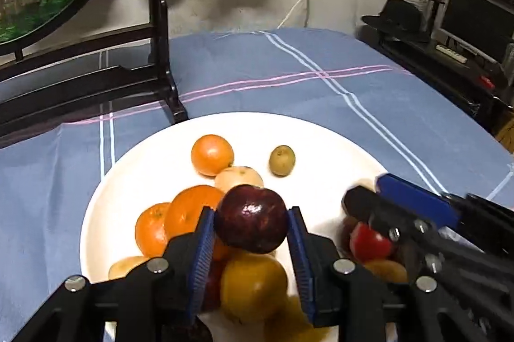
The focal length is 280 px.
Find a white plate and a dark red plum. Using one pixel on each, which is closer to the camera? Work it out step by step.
White plate: at (99, 217), depth ≈ 18.2 cm
Dark red plum: at (251, 224), depth ≈ 10.5 cm
Depths: 10.5 < 18.2
Closer to the camera: dark red plum
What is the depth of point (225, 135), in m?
0.274
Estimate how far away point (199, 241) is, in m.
0.093
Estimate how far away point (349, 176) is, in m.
0.247
